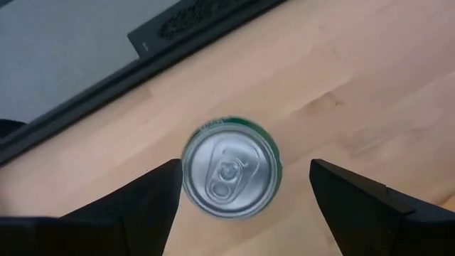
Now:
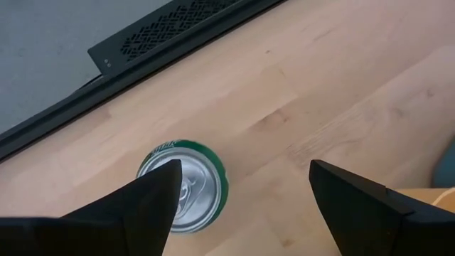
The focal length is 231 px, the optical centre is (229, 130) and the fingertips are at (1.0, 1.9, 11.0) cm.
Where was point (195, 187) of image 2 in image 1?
[248, 169]
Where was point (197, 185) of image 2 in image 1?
[249, 167]
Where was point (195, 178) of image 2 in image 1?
[248, 159]
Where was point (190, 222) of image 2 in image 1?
[241, 207]
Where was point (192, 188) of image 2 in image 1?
[244, 170]
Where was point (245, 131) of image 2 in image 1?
[293, 114]
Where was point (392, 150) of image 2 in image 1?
out of view
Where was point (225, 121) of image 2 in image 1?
[271, 102]
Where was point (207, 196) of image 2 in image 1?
[260, 180]
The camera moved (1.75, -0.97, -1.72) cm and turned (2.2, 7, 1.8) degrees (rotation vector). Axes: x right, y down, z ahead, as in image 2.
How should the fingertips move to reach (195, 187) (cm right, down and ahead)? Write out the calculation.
In image 1: (248, 169)
Lens distortion: small
Without the rotation = (248, 169) rotated by (-2.2, -7, -1.8) degrees = (221, 178)
Disparity in x = 221 − 195 = 26 px
Pixels from centre = 221 − 229 = -8 px
Depth = (focal length × move right − pixels from centre × move ahead) ÷ disparity = (231 × 1.75 − (-8) × (-1.72)) ÷ 26 = (404.25 − 13.76) ÷ 26 = 390.49 ÷ 26 = 15.0 cm
Right of the camera = (x − centre x) × depth ÷ focal length = (195 − 229) × 15.0 ÷ 231 = -2.2 cm
Down from the camera = (y − centre y) × depth ÷ focal length = (187 − 130) × 15.0 ÷ 231 = 3.7 cm
Offset = (right, down, depth) − fingertips = (-2.2, 3.7, 15.0) − (1.0, 1.9, 11.0) = (-3.2, 1.8, 4.0) cm
Between the fingers? no
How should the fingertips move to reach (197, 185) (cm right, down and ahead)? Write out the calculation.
In image 1: (249, 167)
Lens distortion: small
Without the rotation = (249, 167) rotated by (-2.2, -7, -1.8) degrees = (222, 176)
Disparity in x = 222 − 197 = 25 px
Pixels from centre = 222 − 229 = -7 px
Depth = (focal length × move right − pixels from centre × move ahead) ÷ disparity = (231 × 1.75 − (-7) × (-1.72)) ÷ 25 = (404.25 − 12.04) ÷ 25 = 392.21 ÷ 25 = 15.7 cm
Right of the camera = (x − centre x) × depth ÷ focal length = (197 − 229) × 15.7 ÷ 231 = -2.2 cm
Down from the camera = (y − centre y) × depth ÷ focal length = (185 − 130) × 15.7 ÷ 231 = 3.7 cm
Offset = (right, down, depth) − fingertips = (-2.2, 3.7, 15.7) − (1.0, 1.9, 11.0) = (-3.2, 1.8, 4.7) cm
Between the fingers? no
